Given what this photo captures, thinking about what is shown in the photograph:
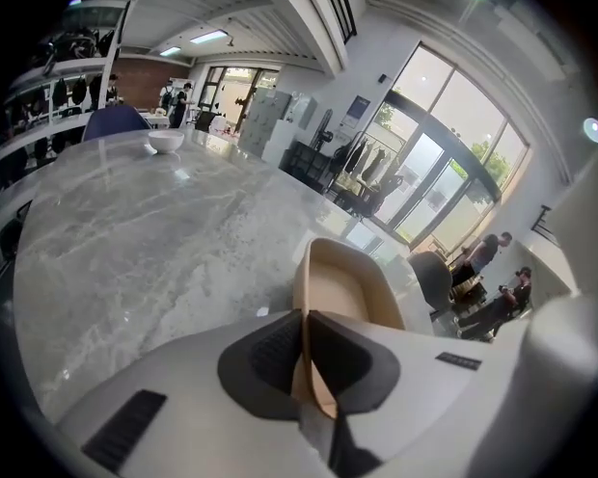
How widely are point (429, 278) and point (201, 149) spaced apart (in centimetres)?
126.9

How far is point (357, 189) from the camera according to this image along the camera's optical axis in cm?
293.2

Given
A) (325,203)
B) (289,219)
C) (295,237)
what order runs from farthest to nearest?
(325,203) → (289,219) → (295,237)

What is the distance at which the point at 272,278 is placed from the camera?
17.3 centimetres

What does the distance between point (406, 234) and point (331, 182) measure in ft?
6.958

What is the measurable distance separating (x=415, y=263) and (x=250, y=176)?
1.082 metres

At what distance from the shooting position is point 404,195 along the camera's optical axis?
2.631 m

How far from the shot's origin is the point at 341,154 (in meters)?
2.533

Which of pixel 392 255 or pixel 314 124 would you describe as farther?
pixel 314 124

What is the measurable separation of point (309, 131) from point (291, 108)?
1.908 ft

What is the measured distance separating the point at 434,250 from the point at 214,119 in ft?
19.070

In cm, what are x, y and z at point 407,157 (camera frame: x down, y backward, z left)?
(-166.3, -230.6, -217.1)

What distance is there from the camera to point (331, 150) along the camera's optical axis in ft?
8.691

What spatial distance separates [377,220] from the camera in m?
3.084

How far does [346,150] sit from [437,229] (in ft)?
8.698

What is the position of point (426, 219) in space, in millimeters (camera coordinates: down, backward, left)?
(-457, -2597, -2832)

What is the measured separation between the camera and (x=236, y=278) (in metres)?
0.152

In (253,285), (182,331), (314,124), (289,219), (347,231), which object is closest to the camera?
(182,331)

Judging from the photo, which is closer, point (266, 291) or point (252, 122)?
point (266, 291)

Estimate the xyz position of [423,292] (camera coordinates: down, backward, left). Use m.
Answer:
(0.340, -0.723, -0.796)

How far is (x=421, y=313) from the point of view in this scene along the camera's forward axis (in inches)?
9.74

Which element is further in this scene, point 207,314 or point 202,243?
point 202,243

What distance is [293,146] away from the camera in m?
2.612
